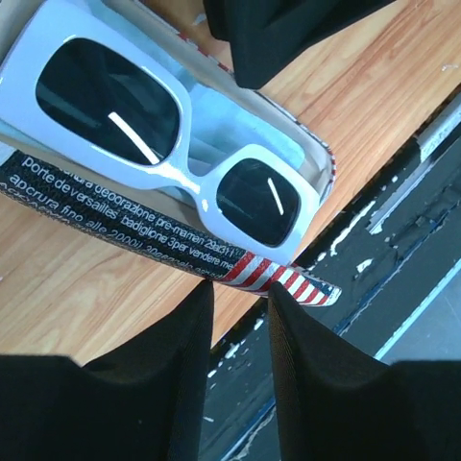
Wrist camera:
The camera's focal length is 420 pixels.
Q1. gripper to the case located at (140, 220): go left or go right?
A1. Left.

